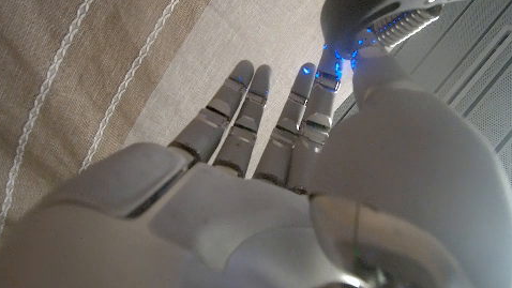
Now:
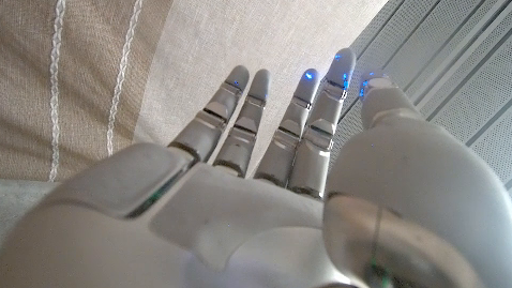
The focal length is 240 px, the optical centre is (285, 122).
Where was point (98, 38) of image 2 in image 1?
[77, 112]
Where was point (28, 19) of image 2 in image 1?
[9, 95]
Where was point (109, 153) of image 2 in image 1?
hidden
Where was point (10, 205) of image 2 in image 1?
out of view
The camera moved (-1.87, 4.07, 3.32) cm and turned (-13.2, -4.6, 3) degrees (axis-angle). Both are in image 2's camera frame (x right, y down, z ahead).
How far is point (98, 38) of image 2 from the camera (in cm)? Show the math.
Same point in image 1: (77, 112)
Lens distortion: small, but non-square pixels can throw off triangulation
Depth by eye ≈ 45.3 cm
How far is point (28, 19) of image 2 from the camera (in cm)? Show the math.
Same point in image 1: (9, 95)
Lens distortion: small, but non-square pixels can throw off triangulation
Depth by eye ≈ 39.6 cm
